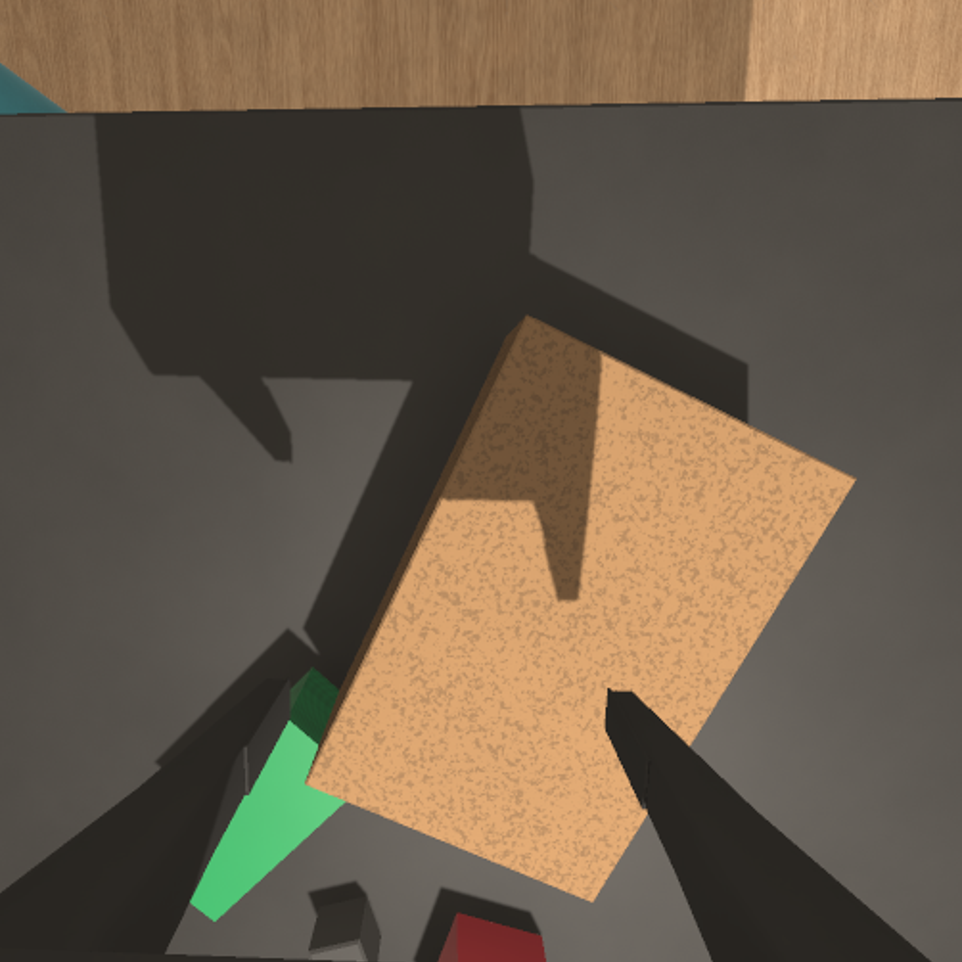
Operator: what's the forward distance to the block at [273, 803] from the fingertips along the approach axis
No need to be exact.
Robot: 57 millimetres
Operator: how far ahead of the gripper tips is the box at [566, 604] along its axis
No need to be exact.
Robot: 34 millimetres
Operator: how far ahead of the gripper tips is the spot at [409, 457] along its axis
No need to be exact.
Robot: 93 millimetres
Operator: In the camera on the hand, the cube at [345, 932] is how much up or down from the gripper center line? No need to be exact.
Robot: 154 millimetres down
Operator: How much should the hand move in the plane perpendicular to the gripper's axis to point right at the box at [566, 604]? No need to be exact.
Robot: 35 millimetres to the right, 13 millimetres up
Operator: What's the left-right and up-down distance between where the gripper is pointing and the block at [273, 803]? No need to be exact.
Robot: 65 millimetres to the left, 74 millimetres down
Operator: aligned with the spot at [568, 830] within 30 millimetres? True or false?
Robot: false
